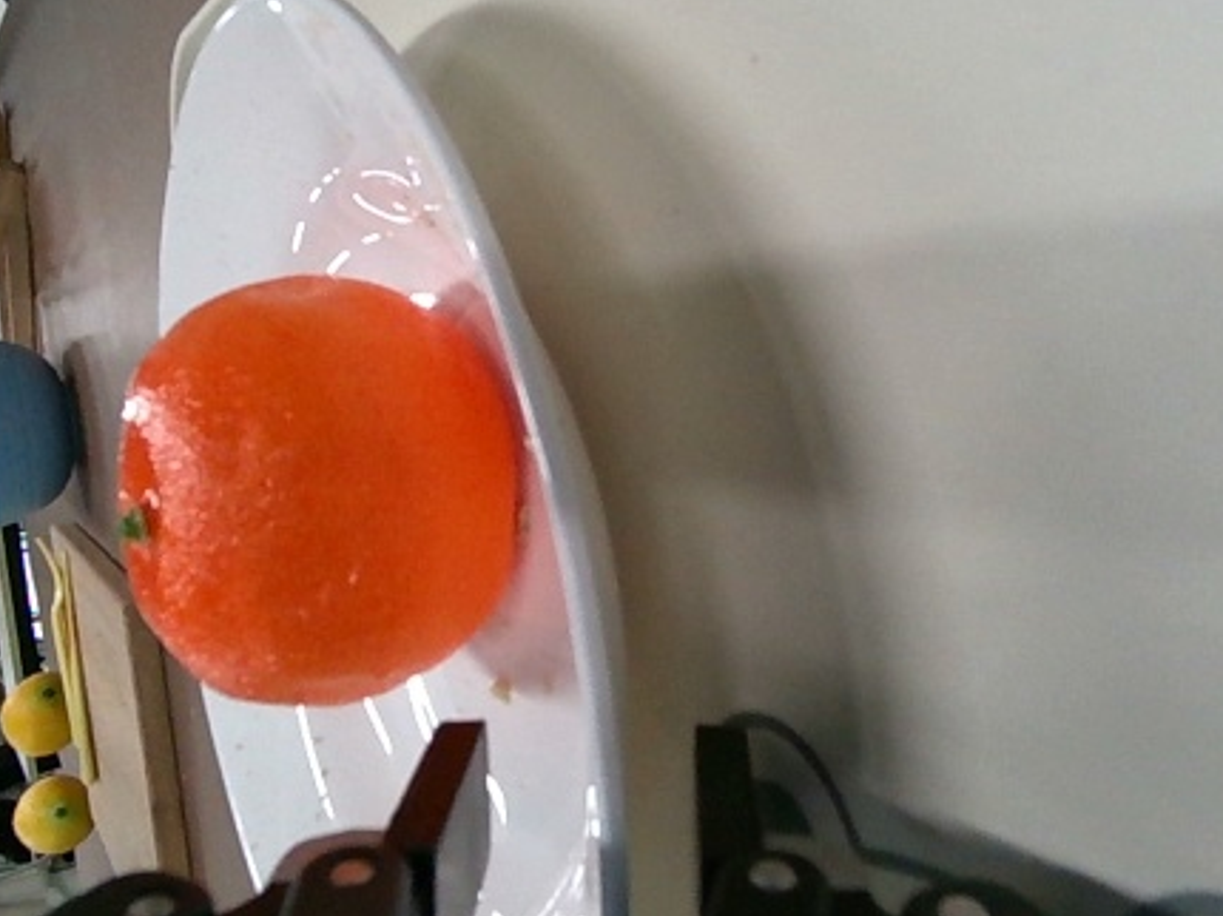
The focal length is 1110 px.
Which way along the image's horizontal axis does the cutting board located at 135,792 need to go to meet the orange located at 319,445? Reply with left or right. right
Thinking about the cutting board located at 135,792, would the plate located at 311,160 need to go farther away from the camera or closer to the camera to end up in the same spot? farther
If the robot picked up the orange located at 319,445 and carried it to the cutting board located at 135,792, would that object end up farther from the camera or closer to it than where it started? farther
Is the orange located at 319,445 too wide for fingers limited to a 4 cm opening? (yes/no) yes
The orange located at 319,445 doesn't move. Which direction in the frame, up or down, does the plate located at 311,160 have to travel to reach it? down
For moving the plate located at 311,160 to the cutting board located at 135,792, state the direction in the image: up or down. down
